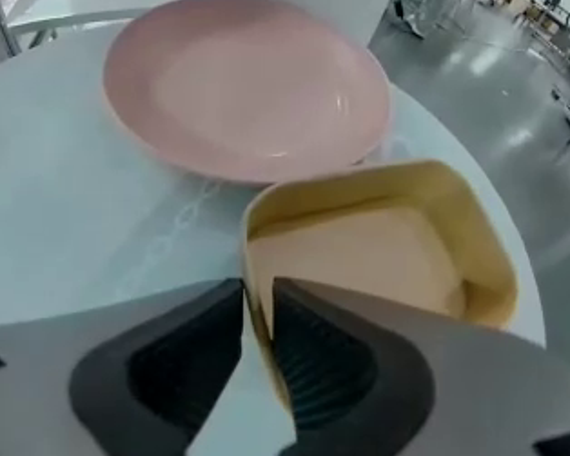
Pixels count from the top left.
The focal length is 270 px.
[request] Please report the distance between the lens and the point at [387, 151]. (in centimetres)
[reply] The point at [387, 151] is at a depth of 24.8 cm.
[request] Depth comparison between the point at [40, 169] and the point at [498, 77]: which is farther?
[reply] Given the point at [40, 169] and the point at [498, 77], the farther one from the lens is the point at [498, 77].
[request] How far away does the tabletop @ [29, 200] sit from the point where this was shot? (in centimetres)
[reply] Along the camera's viewing axis, the tabletop @ [29, 200] is 15.7 cm out.
